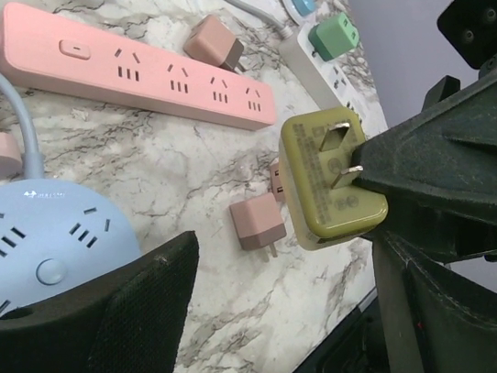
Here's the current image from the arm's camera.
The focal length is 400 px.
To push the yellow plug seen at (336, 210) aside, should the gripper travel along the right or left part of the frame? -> right
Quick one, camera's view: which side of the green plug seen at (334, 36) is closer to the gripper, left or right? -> left
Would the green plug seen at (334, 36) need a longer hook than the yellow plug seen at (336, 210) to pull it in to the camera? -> yes
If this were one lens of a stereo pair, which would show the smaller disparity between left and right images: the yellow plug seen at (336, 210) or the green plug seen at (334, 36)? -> the green plug
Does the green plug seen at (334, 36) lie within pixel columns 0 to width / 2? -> no
